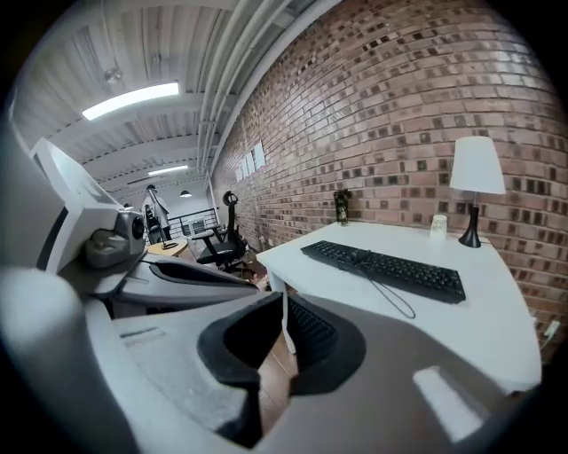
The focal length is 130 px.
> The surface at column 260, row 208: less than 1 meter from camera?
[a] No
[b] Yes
a
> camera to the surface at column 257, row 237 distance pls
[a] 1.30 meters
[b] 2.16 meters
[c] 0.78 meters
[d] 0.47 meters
b
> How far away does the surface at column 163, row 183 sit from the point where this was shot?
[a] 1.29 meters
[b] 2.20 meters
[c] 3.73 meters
c
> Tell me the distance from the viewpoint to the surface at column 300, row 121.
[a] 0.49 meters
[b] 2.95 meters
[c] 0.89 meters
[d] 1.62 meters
c
